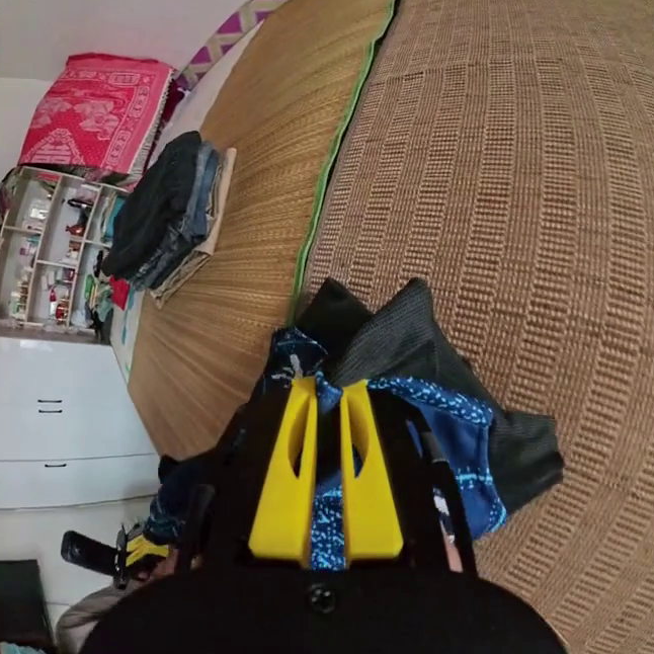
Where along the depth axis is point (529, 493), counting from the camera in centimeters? 17.7 cm
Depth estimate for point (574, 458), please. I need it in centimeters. 17.1 cm
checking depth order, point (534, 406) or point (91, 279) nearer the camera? point (534, 406)
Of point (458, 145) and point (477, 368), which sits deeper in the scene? point (458, 145)
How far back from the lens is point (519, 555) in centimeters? 17.3 cm
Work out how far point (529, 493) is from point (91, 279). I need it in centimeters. 319.5 cm
